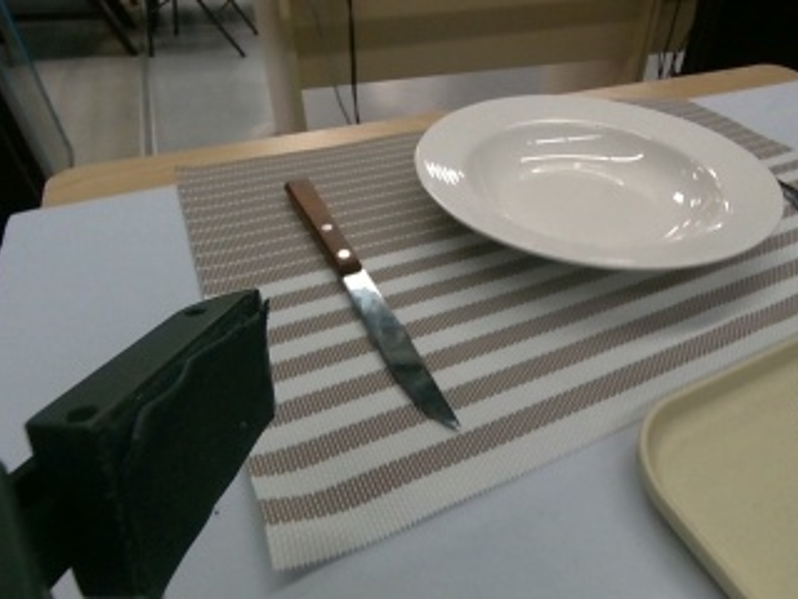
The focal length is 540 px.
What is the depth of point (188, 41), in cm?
284.3
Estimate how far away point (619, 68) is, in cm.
200.2
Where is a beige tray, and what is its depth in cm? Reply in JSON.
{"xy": [791, 530], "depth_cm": 18.7}
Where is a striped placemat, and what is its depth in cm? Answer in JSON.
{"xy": [557, 343], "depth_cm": 25.4}
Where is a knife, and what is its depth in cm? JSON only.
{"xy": [387, 335], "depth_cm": 24.8}
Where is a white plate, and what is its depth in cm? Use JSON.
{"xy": [594, 180], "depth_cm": 36.6}
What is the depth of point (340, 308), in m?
0.264
